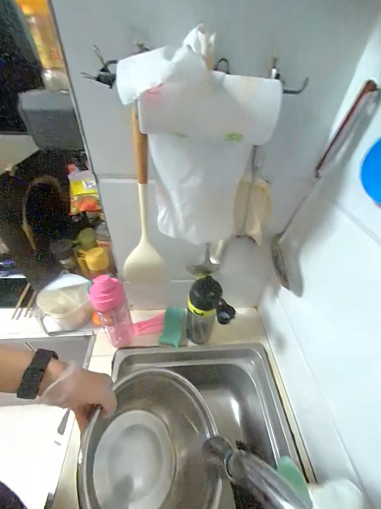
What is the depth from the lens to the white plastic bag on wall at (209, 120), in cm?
35.5
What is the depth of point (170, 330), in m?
0.659
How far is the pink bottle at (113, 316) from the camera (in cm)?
56.4
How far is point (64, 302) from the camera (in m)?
0.621
